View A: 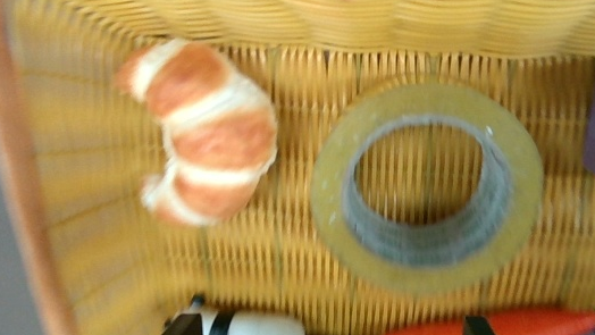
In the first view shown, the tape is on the right.
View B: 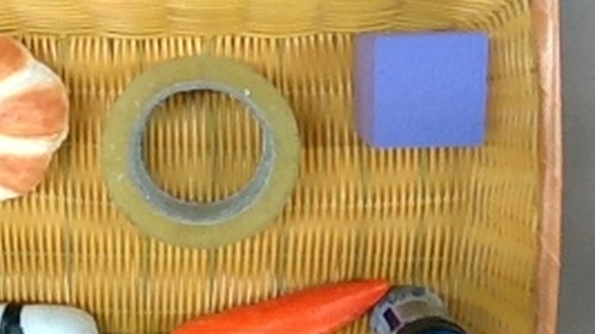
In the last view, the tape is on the left.
